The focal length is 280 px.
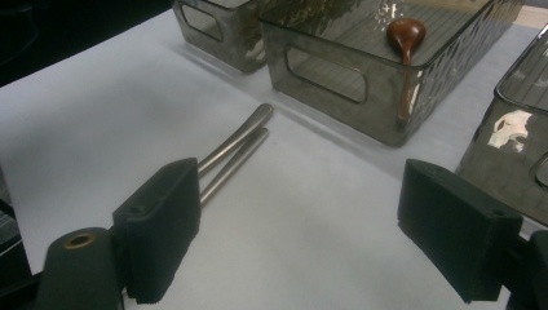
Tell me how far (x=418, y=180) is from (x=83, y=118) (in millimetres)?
360

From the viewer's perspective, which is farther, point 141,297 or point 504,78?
point 504,78

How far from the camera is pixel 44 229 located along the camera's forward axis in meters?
0.232

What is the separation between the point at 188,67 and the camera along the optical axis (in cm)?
36.0

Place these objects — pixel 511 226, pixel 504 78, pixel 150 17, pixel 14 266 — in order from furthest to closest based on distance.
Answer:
1. pixel 150 17
2. pixel 14 266
3. pixel 504 78
4. pixel 511 226

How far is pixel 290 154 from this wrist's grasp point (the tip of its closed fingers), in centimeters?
13.0

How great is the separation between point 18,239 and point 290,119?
0.265 meters

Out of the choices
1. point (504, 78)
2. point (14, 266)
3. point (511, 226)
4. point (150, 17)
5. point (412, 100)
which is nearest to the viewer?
point (511, 226)

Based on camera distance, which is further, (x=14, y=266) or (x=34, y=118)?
(x=34, y=118)

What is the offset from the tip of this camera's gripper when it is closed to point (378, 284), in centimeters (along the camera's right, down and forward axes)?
(5.4, 7.1, 5.5)

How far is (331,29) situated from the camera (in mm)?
333

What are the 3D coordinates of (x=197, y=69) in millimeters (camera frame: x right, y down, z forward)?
(-96, -109, 354)

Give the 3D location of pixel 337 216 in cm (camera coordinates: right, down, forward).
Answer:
(4.5, 4.3, 19.9)

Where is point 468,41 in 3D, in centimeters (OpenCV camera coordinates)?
(14.9, -8.7, 21.3)

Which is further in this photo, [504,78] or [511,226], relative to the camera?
[504,78]

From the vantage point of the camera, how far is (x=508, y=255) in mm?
65

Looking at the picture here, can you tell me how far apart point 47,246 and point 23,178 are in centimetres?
9.8

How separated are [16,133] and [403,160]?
416mm

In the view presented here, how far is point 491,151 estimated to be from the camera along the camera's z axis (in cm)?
16.5

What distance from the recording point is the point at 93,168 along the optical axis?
26.9 centimetres

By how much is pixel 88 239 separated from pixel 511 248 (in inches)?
3.79

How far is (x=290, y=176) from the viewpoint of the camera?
0.746ft

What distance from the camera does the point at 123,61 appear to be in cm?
39.7

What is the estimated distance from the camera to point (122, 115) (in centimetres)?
31.6

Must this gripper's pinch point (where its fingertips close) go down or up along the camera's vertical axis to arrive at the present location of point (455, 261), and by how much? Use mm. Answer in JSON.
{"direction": "down", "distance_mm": 22}

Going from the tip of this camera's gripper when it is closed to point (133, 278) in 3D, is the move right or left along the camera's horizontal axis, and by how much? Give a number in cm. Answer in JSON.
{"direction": "left", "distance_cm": 4.1}

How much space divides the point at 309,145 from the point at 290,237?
85 millimetres
